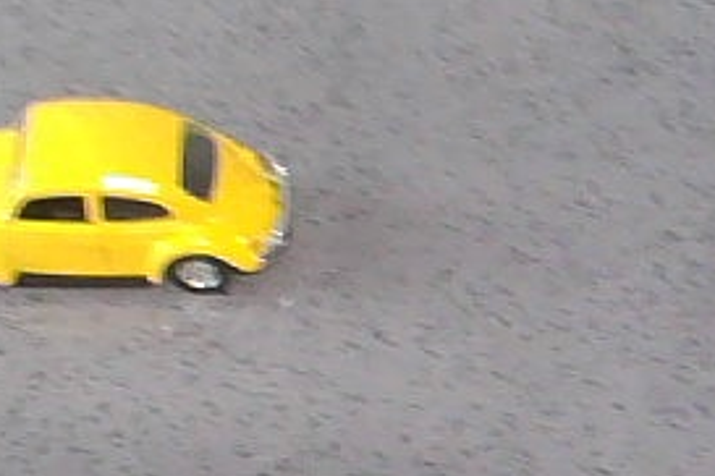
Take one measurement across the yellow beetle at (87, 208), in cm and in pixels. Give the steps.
Real size ≈ 4.7 cm
Opposite edges: (87, 274), (89, 99)
Size in pixels = √((89 − 87)² + (274 − 99)²) = 175 px
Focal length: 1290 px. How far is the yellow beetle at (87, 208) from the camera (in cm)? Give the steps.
Distance = focal length × real size / size in pixels = 1290 × 4.7 / 175 = 34.6 cm
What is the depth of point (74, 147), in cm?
34.4
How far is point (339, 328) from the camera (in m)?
0.36
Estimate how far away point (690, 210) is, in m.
0.38
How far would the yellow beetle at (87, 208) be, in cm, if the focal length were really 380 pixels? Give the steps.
Distance = focal length × real size / size in pixels = 380 × 4.7 / 175 = 10.2 cm
